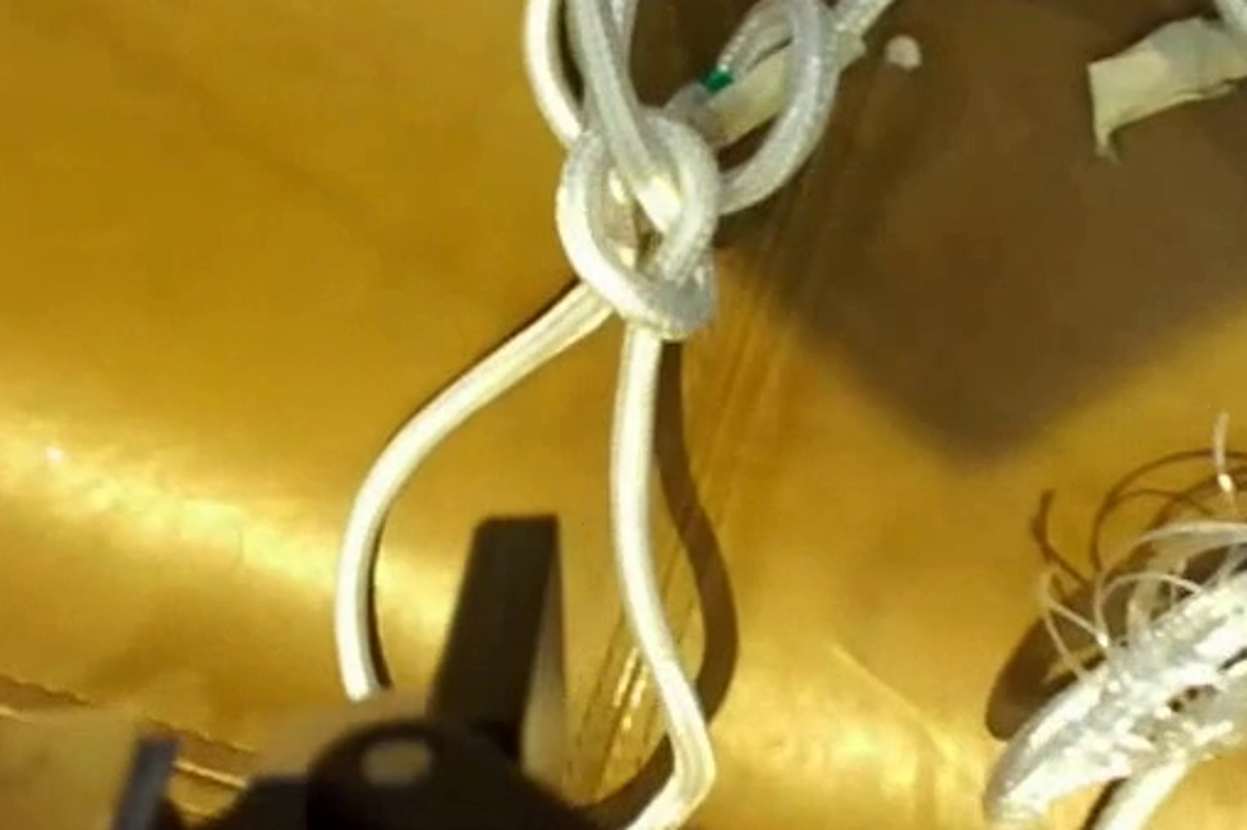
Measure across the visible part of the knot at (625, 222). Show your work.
True size ≈ 2.5 cm
Edge pixels: (555, 216), (716, 230)
Size in pixels = sqrt((716 - 555)^2 + (230 - 216)^2) = 162 px
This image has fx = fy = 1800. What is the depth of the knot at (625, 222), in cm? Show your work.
Distance = focal length * true size / size in pixels = 1800 * 2.5 / 162 = 27.8 cm
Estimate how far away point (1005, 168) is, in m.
0.285
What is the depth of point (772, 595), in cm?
32.5
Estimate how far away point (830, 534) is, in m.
0.318
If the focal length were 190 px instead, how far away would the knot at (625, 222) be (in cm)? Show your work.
Distance = focal length * true size / size in pixels = 190 * 2.5 / 162 = 2.9 cm
